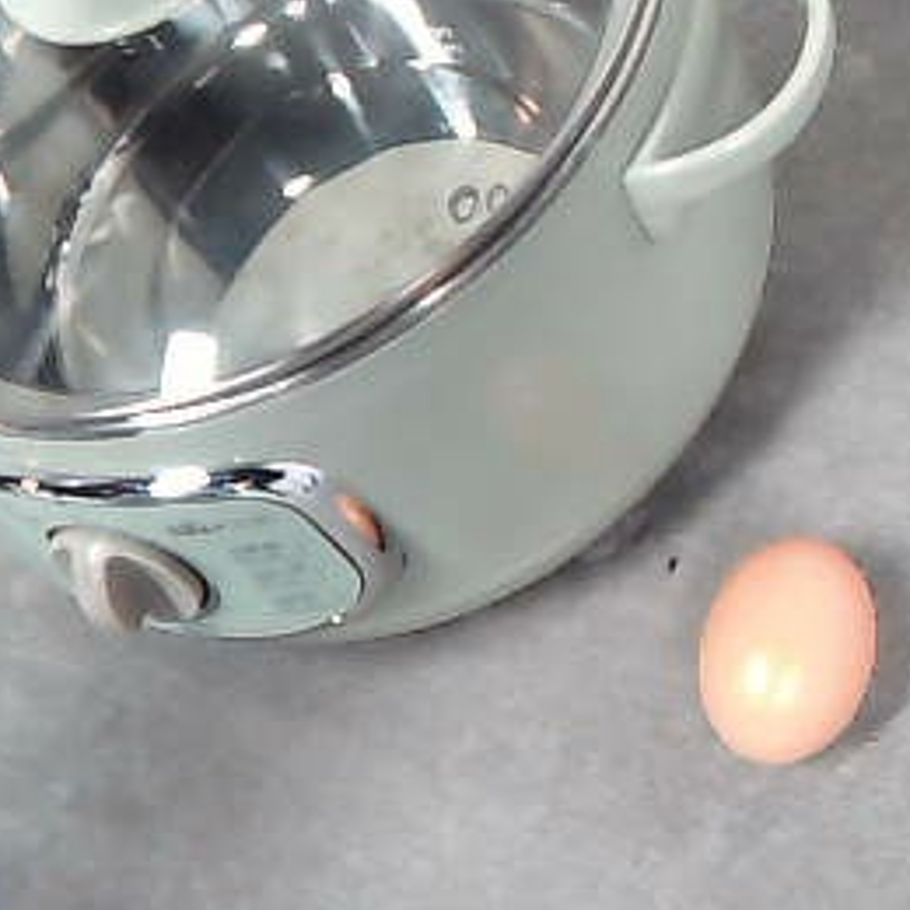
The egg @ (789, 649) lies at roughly 38 cm from the camera.
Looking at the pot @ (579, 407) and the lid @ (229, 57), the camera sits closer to the pot.
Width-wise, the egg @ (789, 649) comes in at 4 cm.
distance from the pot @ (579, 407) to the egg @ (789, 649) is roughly 8 cm
